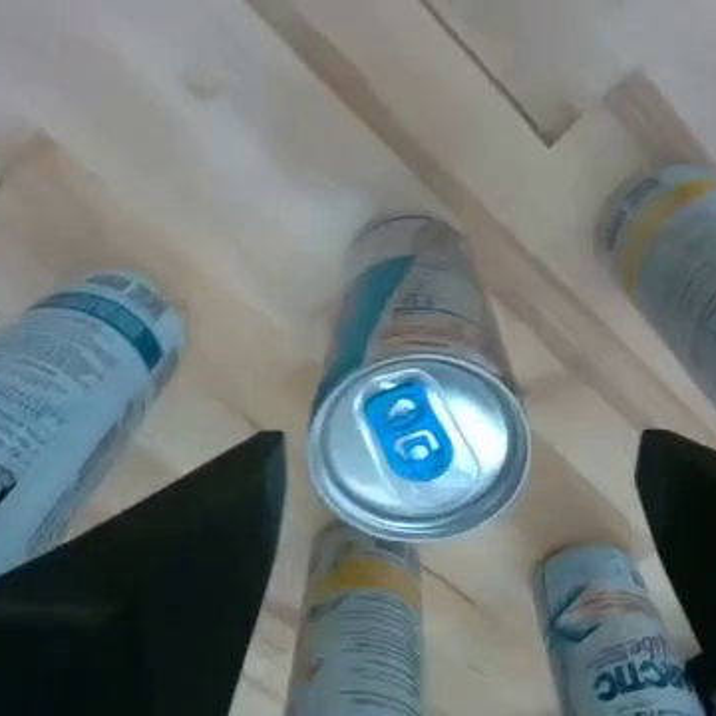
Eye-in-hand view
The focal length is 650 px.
(1) What's the remaining forward stroke to the upright blue-tab can at (416, 456)?
[A] 7.2 cm [B] 3.7 cm
Solution: B
(2) How much do the fingers need to go left or right to get in line with the upright blue-tab can at (416, 456)?
Solution: left: 1.0 cm
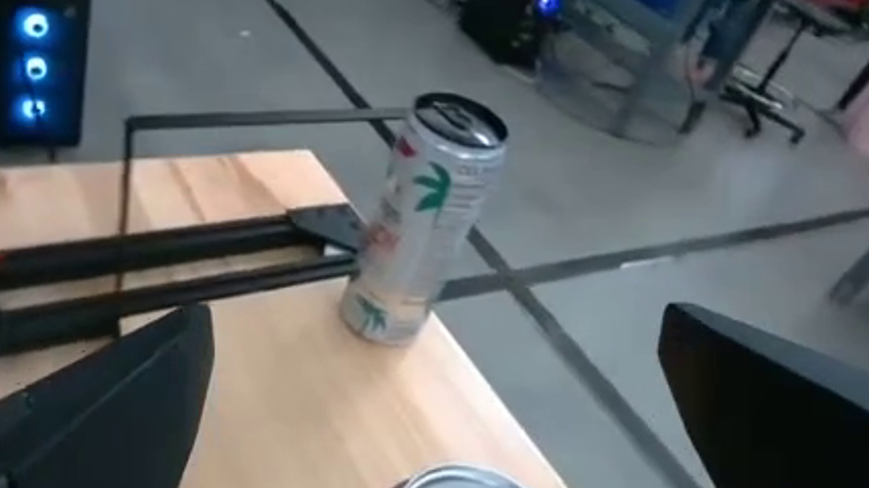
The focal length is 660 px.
(3) What's the remaining forward stroke to the white-green can at (424, 219)?
[A] 17.1 cm [B] 12.1 cm [C] 24.1 cm
Solution: C
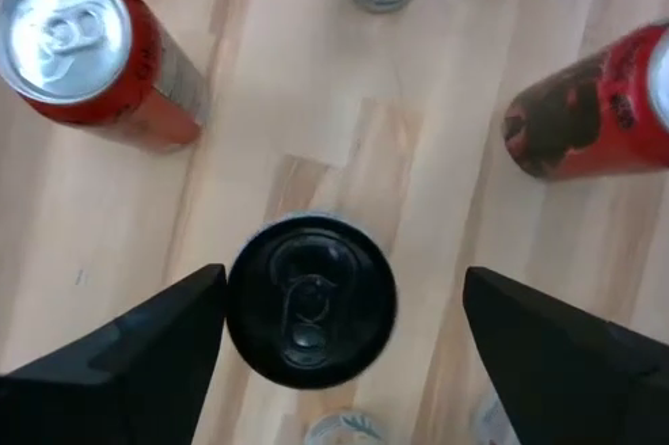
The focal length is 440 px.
(4) What's the remaining forward stroke to the black-topped can at (311, 297)?
Solution: 1.2 cm
